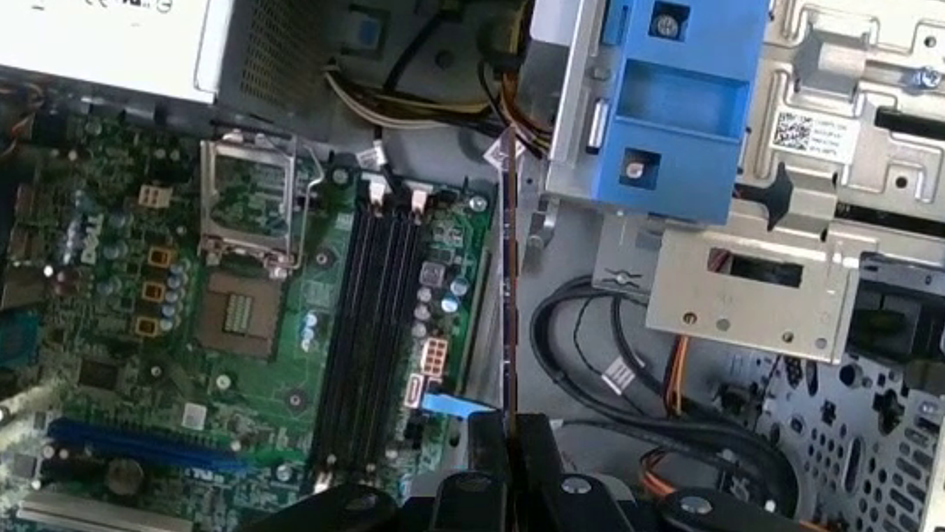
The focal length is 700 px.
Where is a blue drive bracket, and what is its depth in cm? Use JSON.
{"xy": [685, 25], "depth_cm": 20.2}
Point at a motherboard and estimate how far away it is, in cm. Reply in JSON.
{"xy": [236, 316], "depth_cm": 36.1}
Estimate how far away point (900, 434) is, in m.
0.238
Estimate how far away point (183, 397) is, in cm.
36.4
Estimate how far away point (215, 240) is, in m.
0.355
